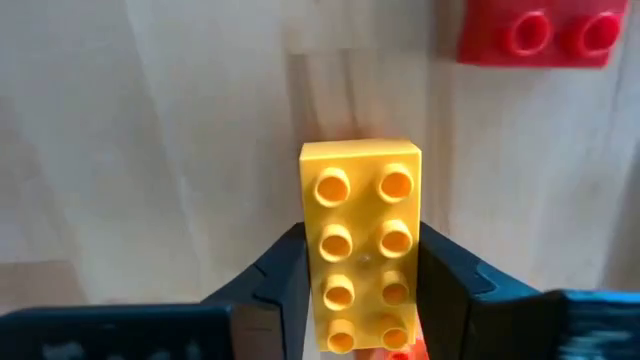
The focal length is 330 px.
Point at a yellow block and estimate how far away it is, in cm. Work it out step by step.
Position in the image: (360, 229)
Opposite edges: (308, 248), (417, 243)
Apparent size = √((417 - 308)² + (248 - 243)²) = 109 px
Real size ≈ 3.0 cm
Depth = focal length × real size / apparent size = 330 × 3.0 / 109 = 9.1 cm
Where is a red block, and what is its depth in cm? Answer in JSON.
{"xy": [540, 35], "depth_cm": 7.9}
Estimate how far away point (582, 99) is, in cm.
10.5
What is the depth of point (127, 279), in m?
0.136
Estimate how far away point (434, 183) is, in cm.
11.7
